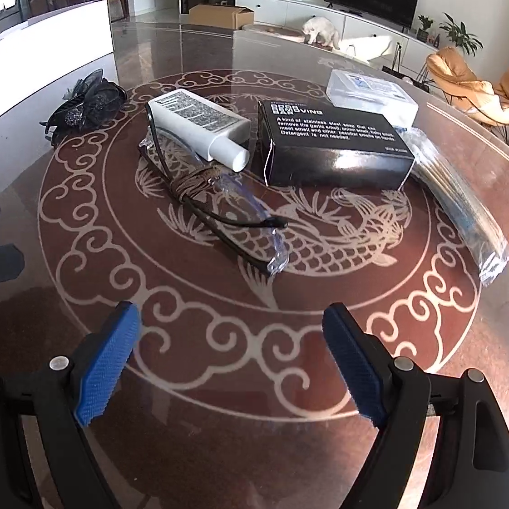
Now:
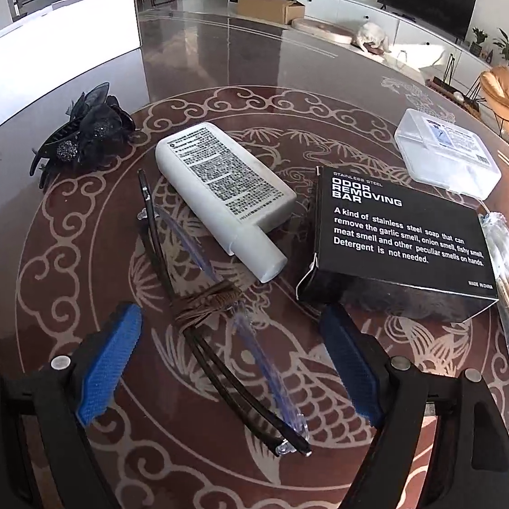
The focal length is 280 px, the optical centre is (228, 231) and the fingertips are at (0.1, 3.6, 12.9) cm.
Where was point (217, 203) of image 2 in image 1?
[196, 127]
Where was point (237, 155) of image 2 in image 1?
[206, 104]
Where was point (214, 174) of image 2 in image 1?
[192, 114]
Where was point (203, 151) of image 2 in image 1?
[181, 104]
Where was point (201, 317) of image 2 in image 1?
[193, 189]
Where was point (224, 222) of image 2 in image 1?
[202, 136]
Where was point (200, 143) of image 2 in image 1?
[179, 100]
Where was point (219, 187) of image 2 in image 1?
[196, 120]
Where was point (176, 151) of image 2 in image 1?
[162, 105]
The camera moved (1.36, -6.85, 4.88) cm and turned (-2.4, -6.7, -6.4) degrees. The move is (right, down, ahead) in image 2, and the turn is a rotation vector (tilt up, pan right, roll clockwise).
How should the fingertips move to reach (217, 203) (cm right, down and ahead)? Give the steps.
Match in image 1: (196, 127)
Lens distortion: too large to triangulate
Depth by eye: about 13.9 cm
Right of the camera = (x - centre x) * depth / focal length = (217 - 228) * 13.9 / 280 = -0.5 cm
Down from the camera = (y - centre y) * depth / focal length = (203 - 231) * 13.9 / 280 = -1.4 cm
From the fingertips = (right, down, depth) - fingertips = (-0.5, -1.4, 13.9) - (0.1, 3.6, 12.9) = (-0.6, -5.0, 1.0) cm
Between the fingers? no
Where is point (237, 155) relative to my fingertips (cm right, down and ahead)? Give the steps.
Match in image 1: (206, 104)
Lens distortion: too large to triangulate
Depth by eye: about 16.0 cm
Right of the camera = (x - centre x) * depth / focal length = (237 - 228) * 16.0 / 280 = 0.5 cm
Down from the camera = (y - centre y) * depth / focal length = (155 - 231) * 16.0 / 280 = -4.3 cm
From the fingertips = (right, down, depth) - fingertips = (0.5, -4.3, 16.0) - (0.1, 3.6, 12.9) = (0.4, -7.9, 3.1) cm
Between the fingers? no
